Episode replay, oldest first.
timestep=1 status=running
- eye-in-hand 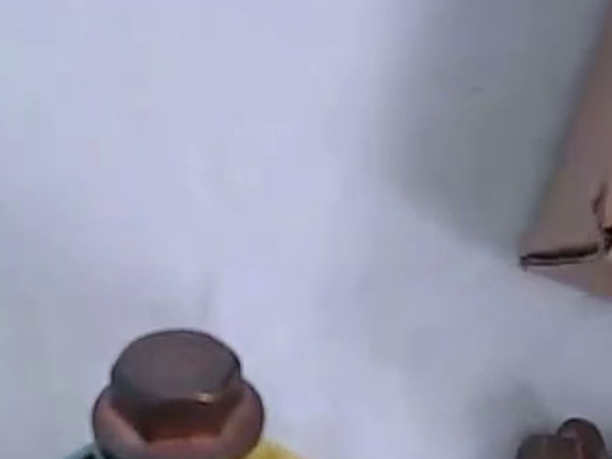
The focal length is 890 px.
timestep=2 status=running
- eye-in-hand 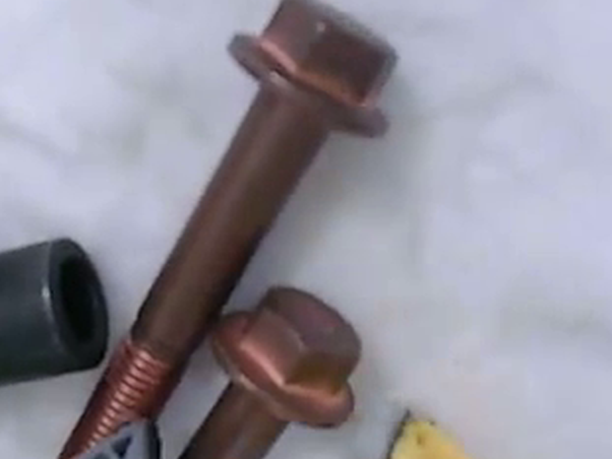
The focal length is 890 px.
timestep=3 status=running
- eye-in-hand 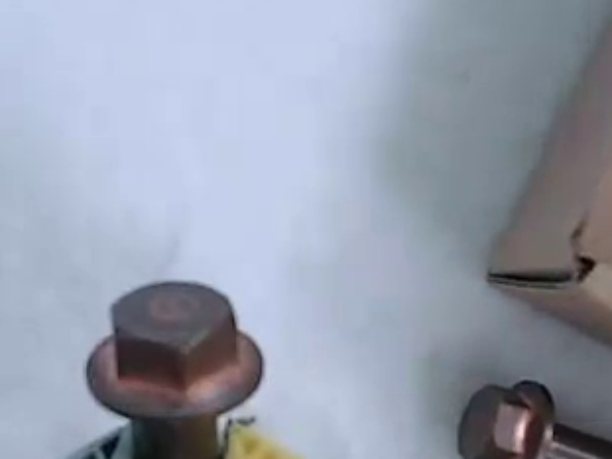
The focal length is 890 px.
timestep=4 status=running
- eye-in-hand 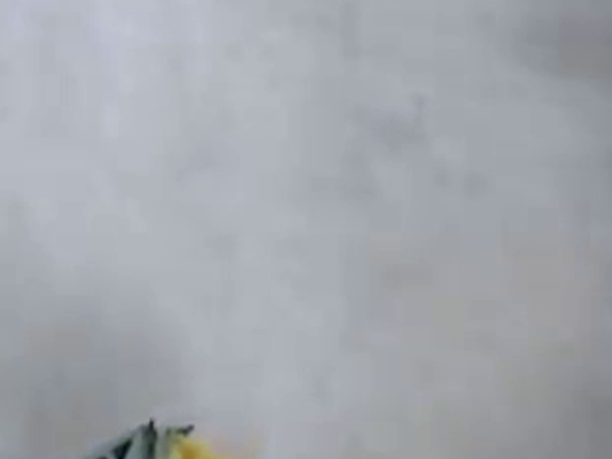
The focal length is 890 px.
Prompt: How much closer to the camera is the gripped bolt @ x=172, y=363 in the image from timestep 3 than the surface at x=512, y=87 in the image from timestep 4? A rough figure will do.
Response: 7 centimetres

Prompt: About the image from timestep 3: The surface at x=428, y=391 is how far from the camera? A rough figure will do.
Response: 18 centimetres

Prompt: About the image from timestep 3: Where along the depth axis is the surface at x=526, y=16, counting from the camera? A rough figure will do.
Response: 19 centimetres

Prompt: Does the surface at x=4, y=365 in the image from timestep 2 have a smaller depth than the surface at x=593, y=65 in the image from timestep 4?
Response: Yep

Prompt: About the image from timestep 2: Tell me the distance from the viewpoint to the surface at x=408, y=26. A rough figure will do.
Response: 12 centimetres

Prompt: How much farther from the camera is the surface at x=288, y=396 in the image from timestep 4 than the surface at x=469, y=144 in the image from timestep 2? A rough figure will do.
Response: 3 centimetres

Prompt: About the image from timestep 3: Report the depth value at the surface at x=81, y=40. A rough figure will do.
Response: 17 centimetres

